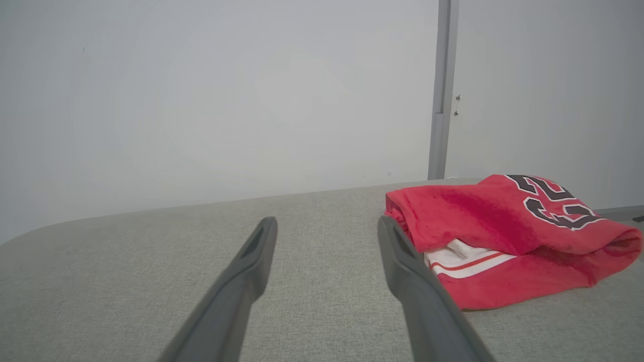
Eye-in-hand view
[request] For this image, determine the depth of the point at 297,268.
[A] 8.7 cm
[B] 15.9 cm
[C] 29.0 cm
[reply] C
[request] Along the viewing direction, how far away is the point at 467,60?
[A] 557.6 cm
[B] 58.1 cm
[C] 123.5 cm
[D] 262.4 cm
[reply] B
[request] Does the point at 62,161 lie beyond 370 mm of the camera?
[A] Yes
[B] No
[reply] A
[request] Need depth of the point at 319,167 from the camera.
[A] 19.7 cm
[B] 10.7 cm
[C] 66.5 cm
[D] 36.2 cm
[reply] C
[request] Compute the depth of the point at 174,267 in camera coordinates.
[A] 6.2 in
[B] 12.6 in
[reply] B
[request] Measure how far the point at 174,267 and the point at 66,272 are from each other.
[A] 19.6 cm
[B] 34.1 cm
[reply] A
